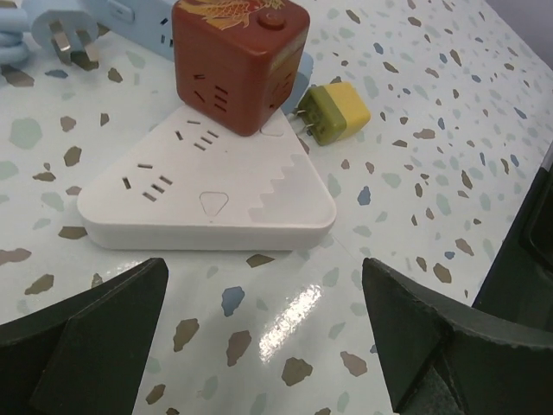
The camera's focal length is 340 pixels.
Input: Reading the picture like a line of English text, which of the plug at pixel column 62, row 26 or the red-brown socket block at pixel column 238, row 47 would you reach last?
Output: The red-brown socket block
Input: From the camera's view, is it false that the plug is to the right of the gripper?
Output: Yes
